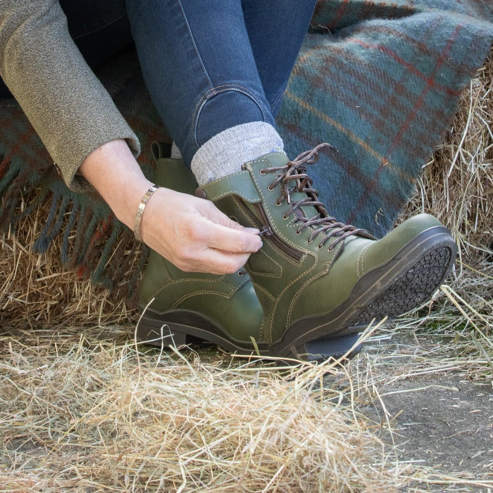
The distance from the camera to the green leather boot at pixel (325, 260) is 1085 millimeters.
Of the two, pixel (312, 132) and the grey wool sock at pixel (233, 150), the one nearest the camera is the grey wool sock at pixel (233, 150).
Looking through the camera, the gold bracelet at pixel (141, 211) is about 1053 millimeters away.
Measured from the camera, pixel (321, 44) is 1518 millimeters away.
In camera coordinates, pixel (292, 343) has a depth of 1119 millimeters.
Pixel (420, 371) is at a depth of 1171 millimeters.
